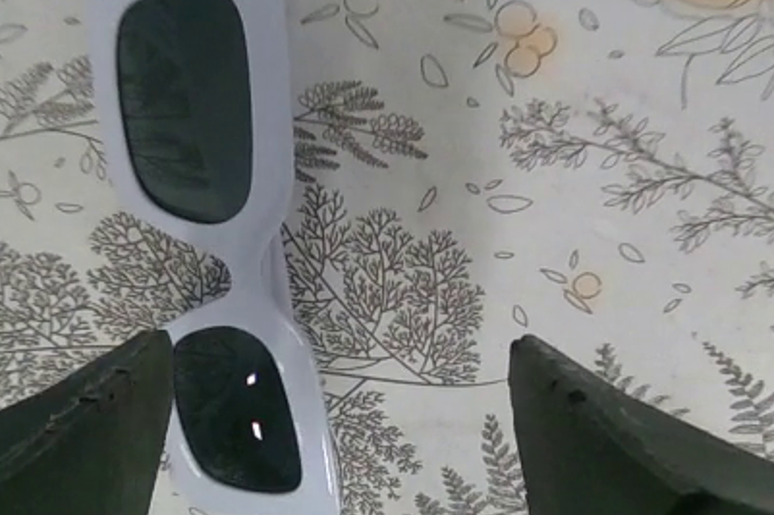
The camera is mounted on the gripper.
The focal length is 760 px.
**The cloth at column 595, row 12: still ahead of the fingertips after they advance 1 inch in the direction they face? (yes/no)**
Yes

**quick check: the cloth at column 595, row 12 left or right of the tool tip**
Right

